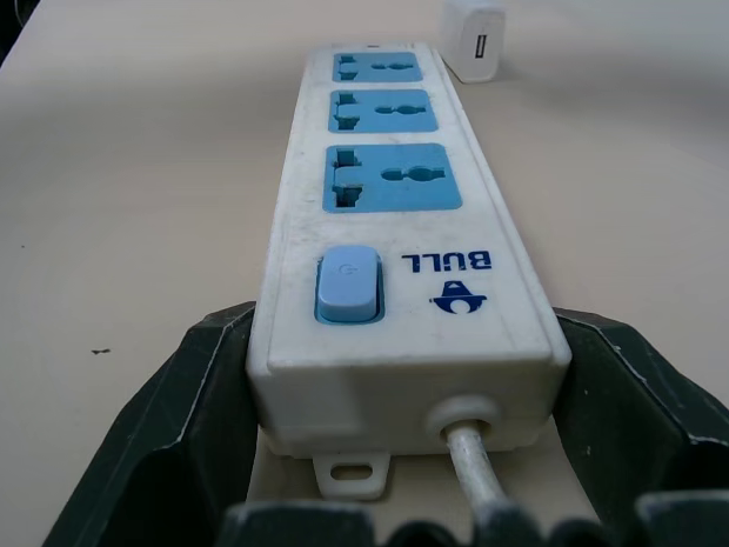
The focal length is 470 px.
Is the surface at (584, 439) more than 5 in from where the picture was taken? No
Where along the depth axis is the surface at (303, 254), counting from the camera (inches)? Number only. 3.6
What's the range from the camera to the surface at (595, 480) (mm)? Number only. 74
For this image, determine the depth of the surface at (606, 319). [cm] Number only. 7.7
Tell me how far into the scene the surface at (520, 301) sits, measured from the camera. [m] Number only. 0.082
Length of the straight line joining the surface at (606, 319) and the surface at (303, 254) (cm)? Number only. 5.6
